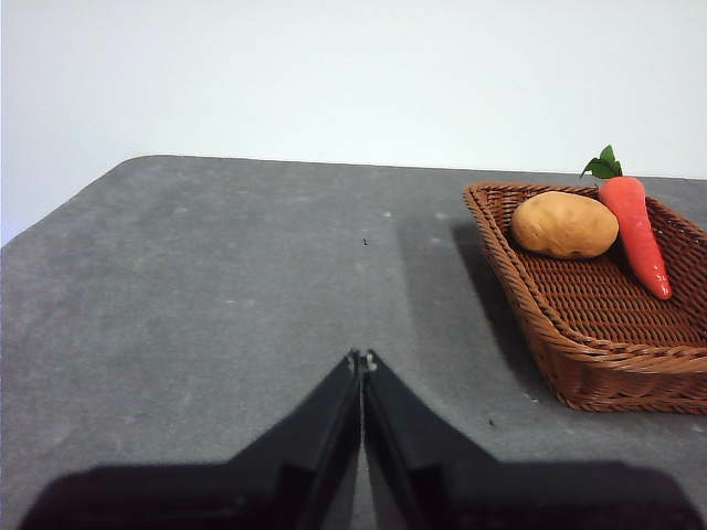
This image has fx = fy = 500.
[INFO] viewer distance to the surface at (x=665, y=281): 41.7 centimeters
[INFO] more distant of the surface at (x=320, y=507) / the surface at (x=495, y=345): the surface at (x=495, y=345)
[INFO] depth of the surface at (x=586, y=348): 26.7 centimeters
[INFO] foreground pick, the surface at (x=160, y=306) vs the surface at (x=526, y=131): the surface at (x=160, y=306)
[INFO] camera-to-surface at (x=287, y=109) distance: 70.4 centimeters
